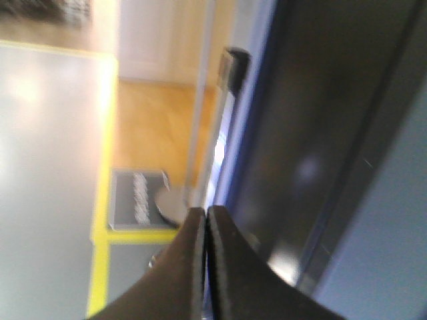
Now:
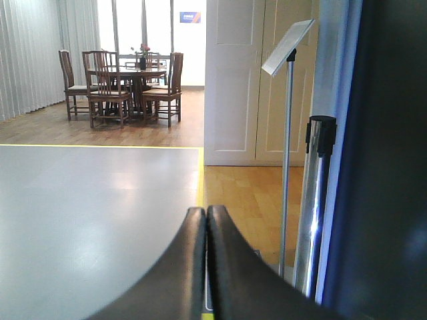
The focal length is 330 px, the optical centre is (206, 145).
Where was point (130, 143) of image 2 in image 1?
[27, 40]
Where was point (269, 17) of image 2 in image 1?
out of view
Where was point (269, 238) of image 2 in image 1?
[177, 158]
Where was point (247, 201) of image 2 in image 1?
[159, 120]
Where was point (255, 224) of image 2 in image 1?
[165, 144]
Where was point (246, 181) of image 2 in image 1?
[160, 98]
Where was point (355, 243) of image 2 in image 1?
[251, 171]
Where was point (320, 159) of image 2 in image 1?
[231, 93]
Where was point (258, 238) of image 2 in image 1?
[166, 157]
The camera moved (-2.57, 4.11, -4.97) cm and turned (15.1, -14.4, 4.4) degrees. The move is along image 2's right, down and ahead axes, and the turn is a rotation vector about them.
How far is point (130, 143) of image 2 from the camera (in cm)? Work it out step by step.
Match in image 1: (27, 40)
Lens distortion: small
Corrected for the turn = (27, 40) rotated by (-15.1, 14.4, -4.4) degrees = (125, 145)
Disparity in x = 125 − 130 = -5 px, too small to triangulate
Depth by eye ≈ 340.3 cm
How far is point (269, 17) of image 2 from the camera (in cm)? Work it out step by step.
Match in image 1: out of view, so can't triangulate
Depth by eye ≈ 244.8 cm
